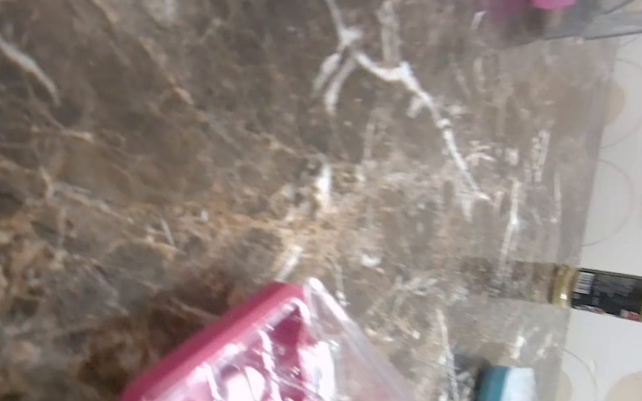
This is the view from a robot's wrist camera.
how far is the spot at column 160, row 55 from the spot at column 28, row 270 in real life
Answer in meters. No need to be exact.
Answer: 0.06 meters
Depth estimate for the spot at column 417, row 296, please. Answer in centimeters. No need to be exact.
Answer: 24 centimeters
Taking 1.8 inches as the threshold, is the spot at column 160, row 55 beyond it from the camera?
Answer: yes
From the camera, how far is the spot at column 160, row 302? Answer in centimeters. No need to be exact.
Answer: 11 centimeters
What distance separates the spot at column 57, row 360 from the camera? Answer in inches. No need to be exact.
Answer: 3 inches
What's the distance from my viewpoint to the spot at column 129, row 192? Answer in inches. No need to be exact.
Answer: 4 inches
